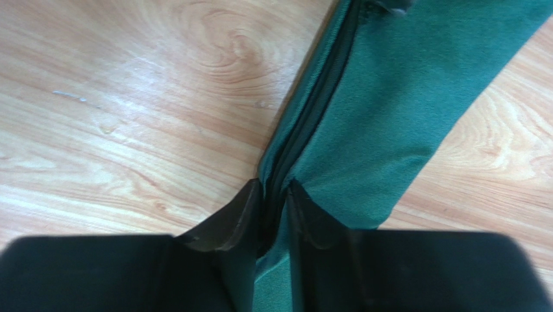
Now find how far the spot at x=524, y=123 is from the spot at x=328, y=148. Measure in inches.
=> 4.7 inches
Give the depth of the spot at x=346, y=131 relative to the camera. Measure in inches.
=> 5.8 inches
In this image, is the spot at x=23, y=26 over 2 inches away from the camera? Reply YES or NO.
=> YES
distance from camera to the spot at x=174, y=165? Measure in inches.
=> 5.6 inches
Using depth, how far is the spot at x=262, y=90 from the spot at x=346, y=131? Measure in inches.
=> 1.9 inches
